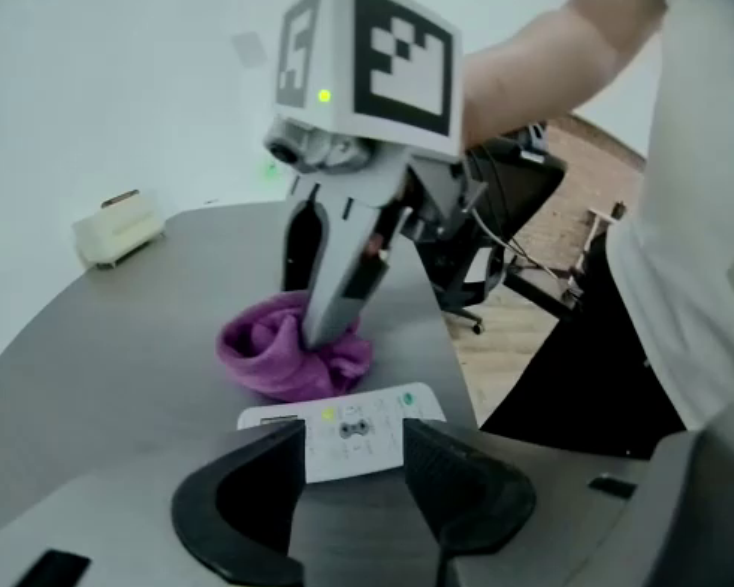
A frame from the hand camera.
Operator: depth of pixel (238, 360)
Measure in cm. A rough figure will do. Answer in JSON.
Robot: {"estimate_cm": 11}
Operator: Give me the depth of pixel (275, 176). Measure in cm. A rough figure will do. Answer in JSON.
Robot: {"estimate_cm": 117}
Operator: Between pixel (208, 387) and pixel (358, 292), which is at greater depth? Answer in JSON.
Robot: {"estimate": "pixel (208, 387)"}
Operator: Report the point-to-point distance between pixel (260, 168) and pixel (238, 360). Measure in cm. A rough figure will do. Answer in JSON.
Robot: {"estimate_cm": 150}
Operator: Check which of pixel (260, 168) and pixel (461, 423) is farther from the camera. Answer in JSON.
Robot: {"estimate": "pixel (260, 168)"}
